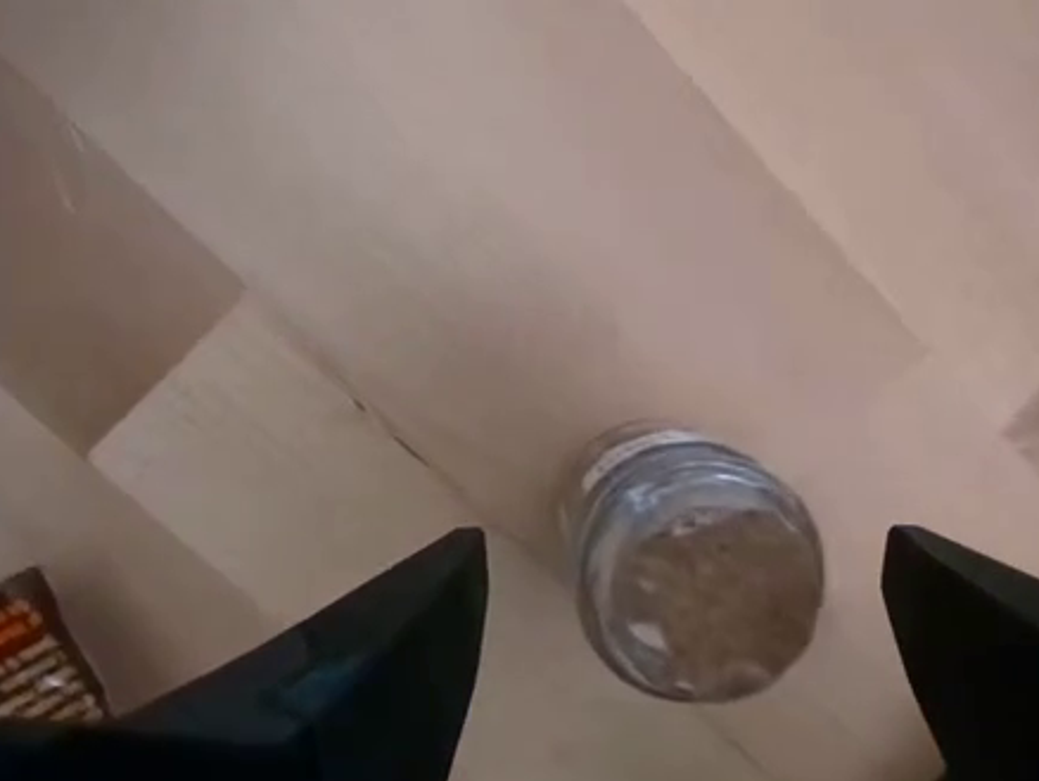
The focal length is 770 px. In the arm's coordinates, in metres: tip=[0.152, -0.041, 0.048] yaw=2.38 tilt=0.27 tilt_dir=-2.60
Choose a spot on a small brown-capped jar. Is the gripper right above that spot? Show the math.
Small brown-capped jar: pixel (696, 589)
Where the gripper would land: (686, 543)
Error right in the picture ~ 0.001 m
Error up in the picture ~ -0.007 m
Picture right, in the arm's axes = (cos(yaw), sin(yaw)) = (cos(2.38), sin(2.38)) = (-0.724, 0.690)
Picture up, in the arm's axes = (-sin(yaw), cos(yaw)) = (-0.690, -0.724)
Move = error right * picture right + error up * picture up = 0.001 * (-0.724, 0.690) + (-0.007) * (-0.690, -0.724) = (0.004, 0.006) m
Goal = tip + move = (0.152, -0.041) + (0.004, 0.006) = (0.156, -0.035) m
Length of the move = sqrt(0.004**2 + 0.006**2) = 0.007 m
Lined up (within 0.02 m)? 0.007 < 0.02, so yes
